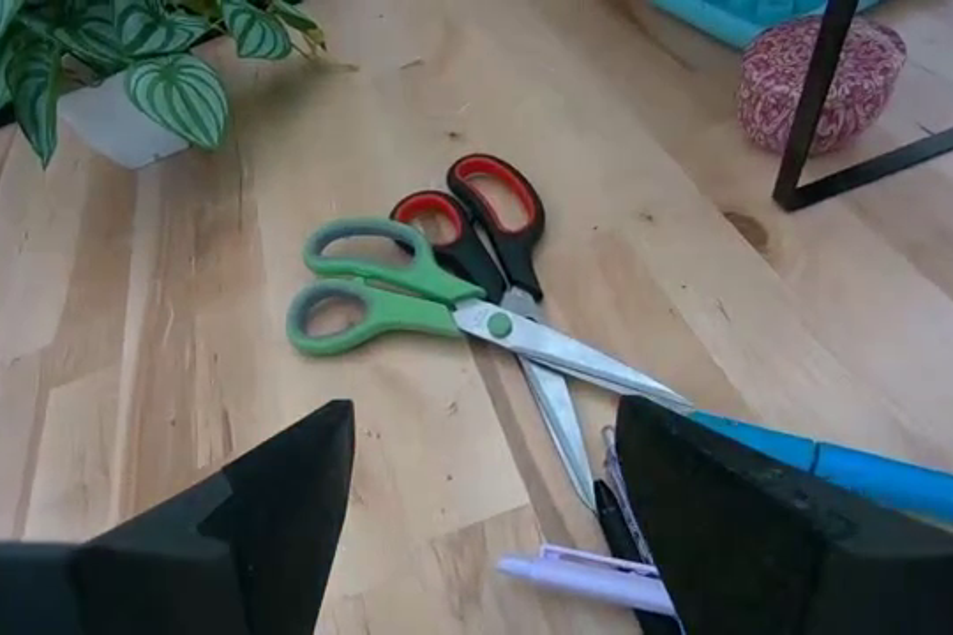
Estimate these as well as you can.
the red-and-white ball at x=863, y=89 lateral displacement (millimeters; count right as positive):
171
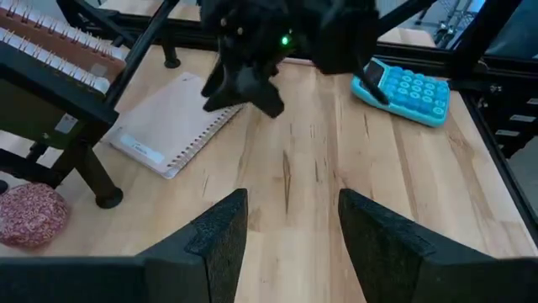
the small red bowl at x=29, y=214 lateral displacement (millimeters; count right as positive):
-246
